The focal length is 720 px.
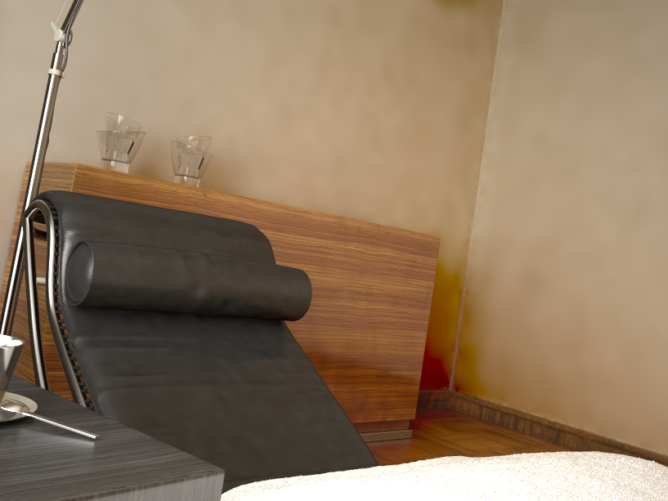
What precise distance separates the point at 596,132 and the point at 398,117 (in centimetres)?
101

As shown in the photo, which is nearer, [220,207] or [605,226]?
[220,207]

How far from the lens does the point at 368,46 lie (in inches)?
135

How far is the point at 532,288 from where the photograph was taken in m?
3.77

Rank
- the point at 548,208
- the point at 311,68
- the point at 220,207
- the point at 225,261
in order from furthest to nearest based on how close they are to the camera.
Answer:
the point at 548,208, the point at 311,68, the point at 220,207, the point at 225,261

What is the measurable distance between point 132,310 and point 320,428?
467 millimetres

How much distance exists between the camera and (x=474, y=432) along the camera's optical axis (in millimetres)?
3550

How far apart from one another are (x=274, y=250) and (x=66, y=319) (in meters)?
1.23

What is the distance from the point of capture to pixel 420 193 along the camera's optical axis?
149 inches

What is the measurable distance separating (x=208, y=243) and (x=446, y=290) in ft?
7.95

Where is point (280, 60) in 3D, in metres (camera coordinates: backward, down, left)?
(-3.10, -0.83, 0.24)

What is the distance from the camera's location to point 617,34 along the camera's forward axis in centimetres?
355

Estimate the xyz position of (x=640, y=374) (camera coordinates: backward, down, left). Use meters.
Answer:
(-3.31, 0.57, -1.40)

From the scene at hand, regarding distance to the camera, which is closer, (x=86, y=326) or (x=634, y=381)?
(x=86, y=326)

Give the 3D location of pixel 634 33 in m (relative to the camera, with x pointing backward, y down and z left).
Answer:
(-3.48, -1.08, -1.51)

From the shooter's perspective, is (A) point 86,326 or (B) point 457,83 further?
(B) point 457,83

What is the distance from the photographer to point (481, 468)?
0.97 meters

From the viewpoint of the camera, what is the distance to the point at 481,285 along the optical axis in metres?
4.01

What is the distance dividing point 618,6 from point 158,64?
2.35 m

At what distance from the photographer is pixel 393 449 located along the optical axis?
3011 mm

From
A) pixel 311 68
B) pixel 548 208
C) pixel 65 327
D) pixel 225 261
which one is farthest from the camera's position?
pixel 548 208

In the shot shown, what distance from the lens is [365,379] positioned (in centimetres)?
301

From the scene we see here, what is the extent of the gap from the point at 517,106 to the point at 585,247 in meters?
0.90
